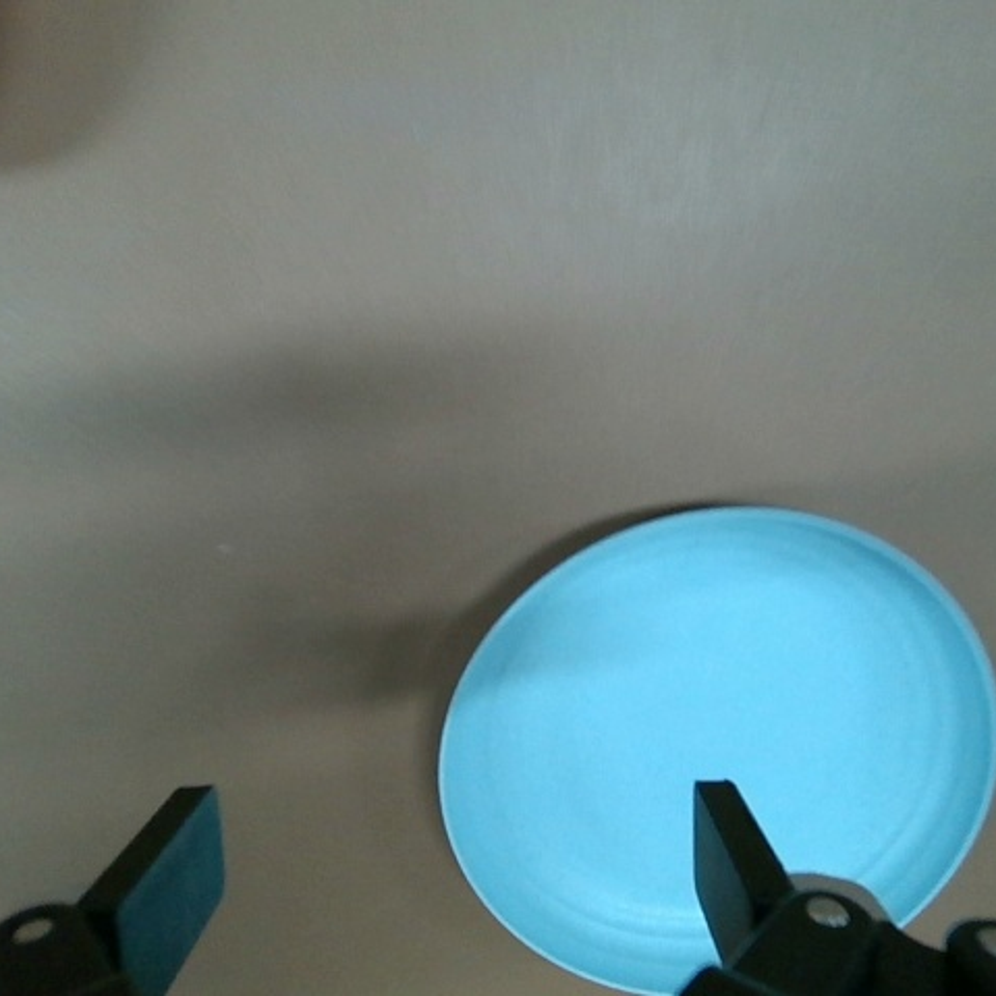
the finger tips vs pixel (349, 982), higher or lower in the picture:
higher
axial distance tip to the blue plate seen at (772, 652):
12.8 cm
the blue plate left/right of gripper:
right
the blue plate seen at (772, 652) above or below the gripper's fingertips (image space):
above
